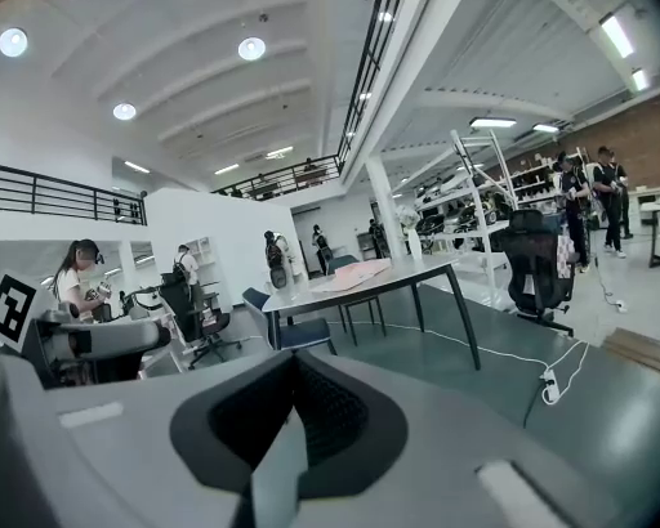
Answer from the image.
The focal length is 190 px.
Roughly how far is pixel (192, 218) from pixel (377, 132) in the actual scene in centimetres? Answer: Around 448 cm.
Depth to pixel (192, 218), please. (Unit: centimetres) Answer: Around 403 cm.
Need depth of pixel (272, 135) from the camera. (Unit: centimetres) Answer: Around 706 cm.
the depth at pixel (280, 260) in centimetres? Answer: Around 346 cm.
What's the as-the-crow-flies distance from pixel (406, 155) to pixel (213, 226) in centimetres? Answer: Around 484 cm.
Pixel (227, 98) and pixel (377, 132): which is further from the camera? Answer: Pixel (227, 98).
How far is pixel (213, 226) from where the picture was taken in centimetres? Answer: Around 413 cm.
